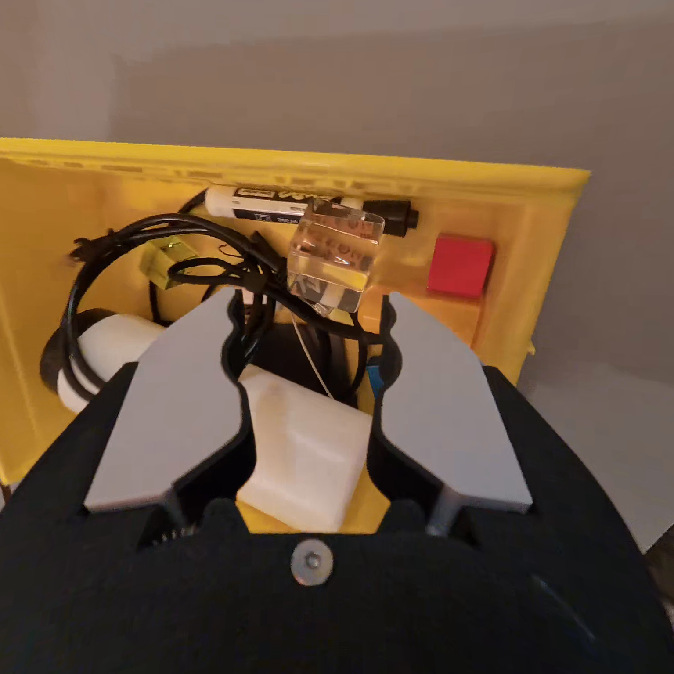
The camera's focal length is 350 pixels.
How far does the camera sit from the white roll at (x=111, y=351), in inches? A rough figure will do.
Depth: 8 in.
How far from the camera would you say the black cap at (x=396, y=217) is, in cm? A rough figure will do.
It's roughly 18 cm from the lens.
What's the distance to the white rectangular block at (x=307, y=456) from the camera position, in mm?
I'd say 185 mm.
